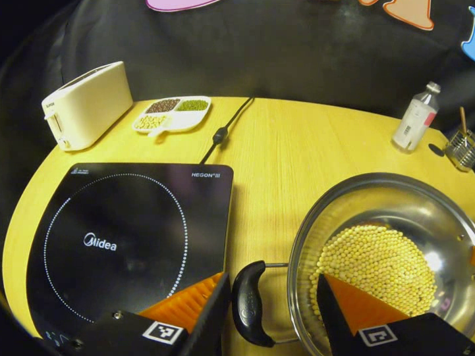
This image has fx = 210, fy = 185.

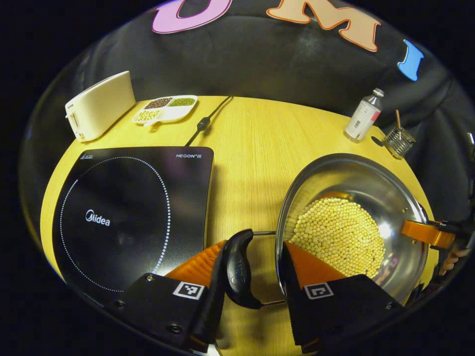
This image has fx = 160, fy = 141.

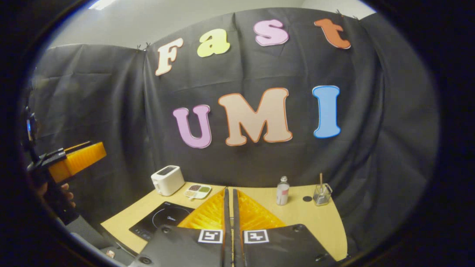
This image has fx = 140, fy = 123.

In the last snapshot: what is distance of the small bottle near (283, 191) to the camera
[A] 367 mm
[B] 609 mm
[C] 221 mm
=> B
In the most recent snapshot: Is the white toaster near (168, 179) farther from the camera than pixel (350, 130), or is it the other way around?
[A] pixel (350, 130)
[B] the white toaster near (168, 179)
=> B
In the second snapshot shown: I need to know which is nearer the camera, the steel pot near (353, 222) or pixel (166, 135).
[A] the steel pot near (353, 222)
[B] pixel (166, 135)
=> A
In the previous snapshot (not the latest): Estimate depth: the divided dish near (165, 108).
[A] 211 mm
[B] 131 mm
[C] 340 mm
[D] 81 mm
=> C
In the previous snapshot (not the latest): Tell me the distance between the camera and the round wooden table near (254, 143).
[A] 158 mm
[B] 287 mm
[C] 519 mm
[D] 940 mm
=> B
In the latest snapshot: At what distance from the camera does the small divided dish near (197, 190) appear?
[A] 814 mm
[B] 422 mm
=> A
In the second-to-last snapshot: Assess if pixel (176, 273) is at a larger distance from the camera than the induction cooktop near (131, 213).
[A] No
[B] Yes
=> A
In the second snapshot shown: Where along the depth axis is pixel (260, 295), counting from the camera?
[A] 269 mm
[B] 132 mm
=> B
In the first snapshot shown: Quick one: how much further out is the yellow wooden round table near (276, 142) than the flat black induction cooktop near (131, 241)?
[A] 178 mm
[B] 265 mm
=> A
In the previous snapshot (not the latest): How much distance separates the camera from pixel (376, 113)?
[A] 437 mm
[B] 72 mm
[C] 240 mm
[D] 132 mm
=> C
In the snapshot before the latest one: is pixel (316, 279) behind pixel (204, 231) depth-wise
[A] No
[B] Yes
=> A
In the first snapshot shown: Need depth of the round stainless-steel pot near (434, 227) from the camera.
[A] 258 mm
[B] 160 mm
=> B
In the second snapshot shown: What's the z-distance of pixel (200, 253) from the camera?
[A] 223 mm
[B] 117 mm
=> B
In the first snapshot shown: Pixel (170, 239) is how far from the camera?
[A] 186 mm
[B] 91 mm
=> A
